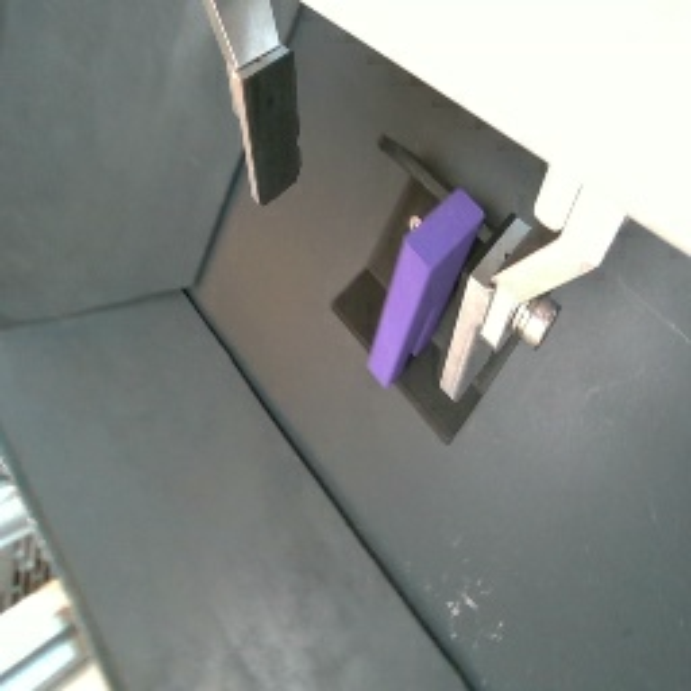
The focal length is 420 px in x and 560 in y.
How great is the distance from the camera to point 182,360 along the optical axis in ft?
1.420

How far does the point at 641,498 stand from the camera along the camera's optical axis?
27.1cm

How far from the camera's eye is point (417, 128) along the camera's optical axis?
32.1 centimetres

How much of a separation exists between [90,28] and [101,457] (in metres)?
0.281

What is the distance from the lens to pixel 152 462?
395 mm

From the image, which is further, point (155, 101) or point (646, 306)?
point (155, 101)

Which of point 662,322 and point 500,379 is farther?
point 500,379

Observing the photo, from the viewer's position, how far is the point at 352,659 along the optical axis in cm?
34.0

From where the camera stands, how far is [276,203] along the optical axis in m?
0.393

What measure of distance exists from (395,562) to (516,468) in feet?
0.410

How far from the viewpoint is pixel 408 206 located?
1.056ft

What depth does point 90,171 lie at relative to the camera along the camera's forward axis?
39.0 cm

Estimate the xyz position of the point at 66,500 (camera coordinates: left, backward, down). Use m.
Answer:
(0.248, -0.381, 0.106)

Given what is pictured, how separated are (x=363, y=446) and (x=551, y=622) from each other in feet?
0.566

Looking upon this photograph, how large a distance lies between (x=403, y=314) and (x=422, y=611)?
0.709ft

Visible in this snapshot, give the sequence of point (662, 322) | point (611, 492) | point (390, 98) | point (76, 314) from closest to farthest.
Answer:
point (662, 322) → point (611, 492) → point (390, 98) → point (76, 314)

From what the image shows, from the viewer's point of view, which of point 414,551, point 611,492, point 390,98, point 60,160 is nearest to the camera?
point 611,492

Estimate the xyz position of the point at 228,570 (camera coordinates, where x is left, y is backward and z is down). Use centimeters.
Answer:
(9.5, -36.3, 14.6)

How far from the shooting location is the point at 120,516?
377mm

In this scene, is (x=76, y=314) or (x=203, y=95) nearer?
(x=203, y=95)

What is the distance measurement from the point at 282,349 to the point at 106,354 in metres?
0.187

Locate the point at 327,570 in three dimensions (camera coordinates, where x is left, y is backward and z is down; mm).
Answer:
(8, -363, 146)

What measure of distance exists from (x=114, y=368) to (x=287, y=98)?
35.9 cm
